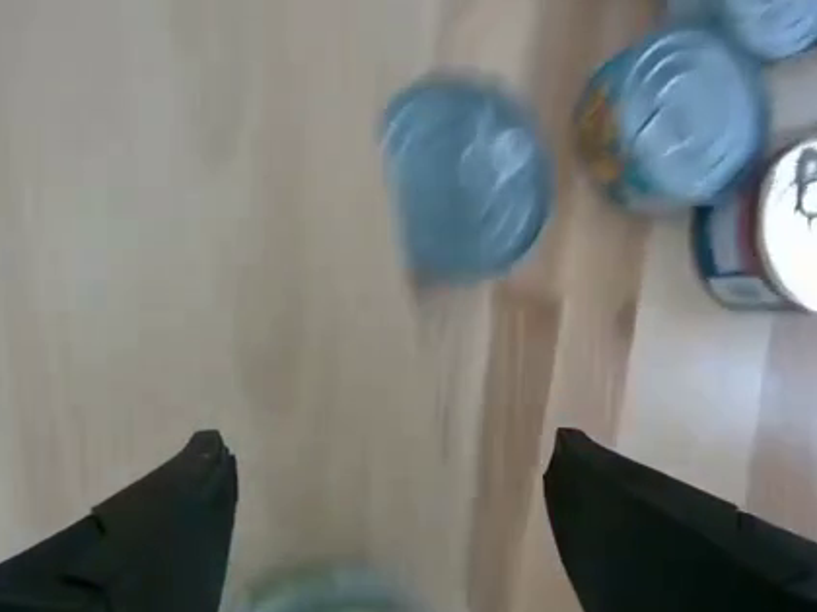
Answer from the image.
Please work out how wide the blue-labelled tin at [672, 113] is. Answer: That'd be about 92 millimetres.
